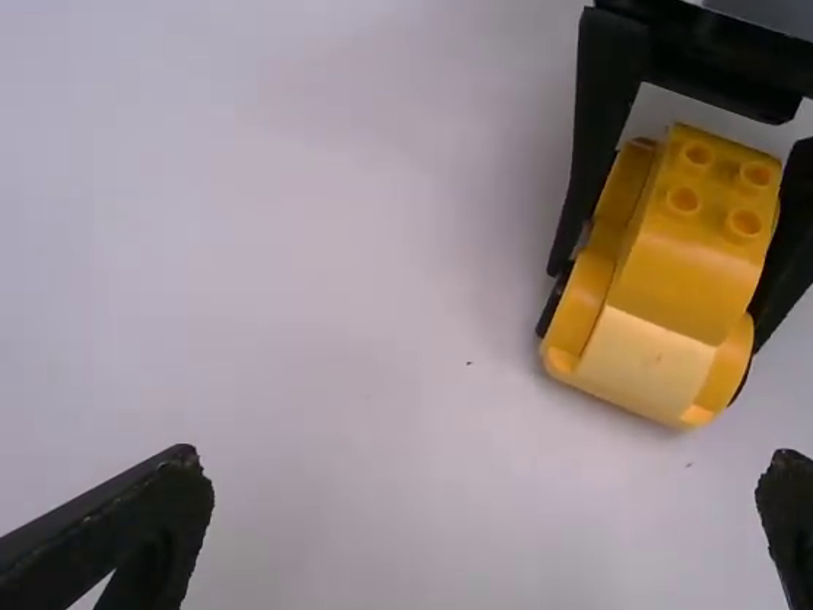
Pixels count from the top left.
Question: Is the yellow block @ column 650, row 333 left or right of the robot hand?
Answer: right

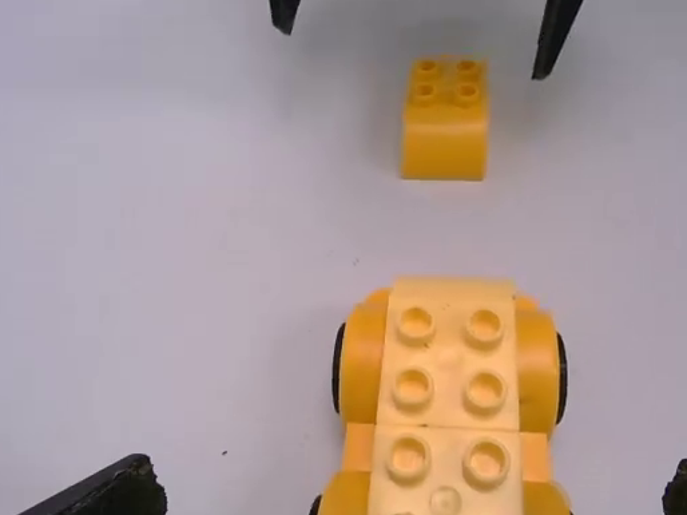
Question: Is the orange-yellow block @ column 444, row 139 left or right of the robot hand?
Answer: right

